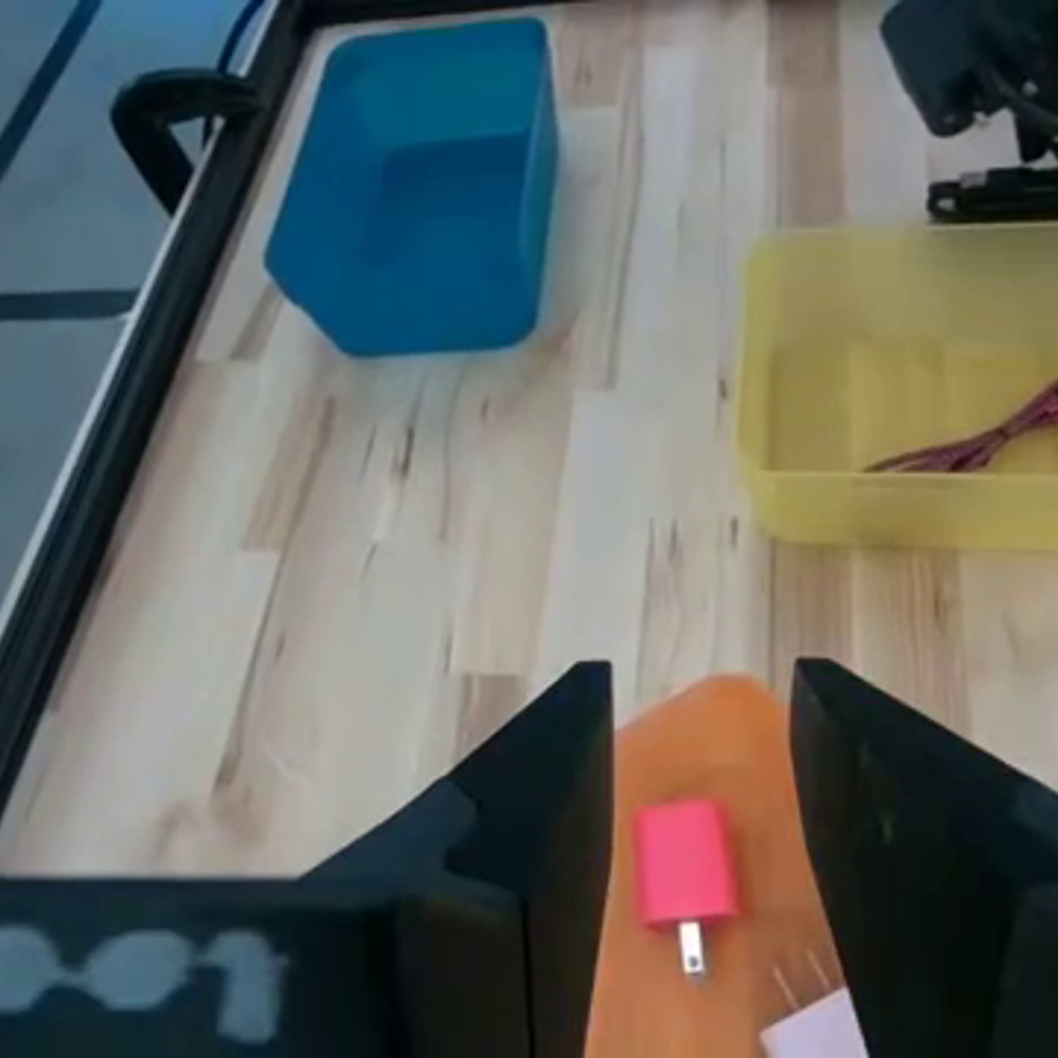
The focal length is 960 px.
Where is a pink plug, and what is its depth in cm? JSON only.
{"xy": [686, 877], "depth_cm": 32.3}
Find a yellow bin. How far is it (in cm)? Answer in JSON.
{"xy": [921, 324], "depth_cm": 44.3}
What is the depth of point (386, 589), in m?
0.43
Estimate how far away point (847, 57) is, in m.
0.57
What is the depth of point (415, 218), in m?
0.55
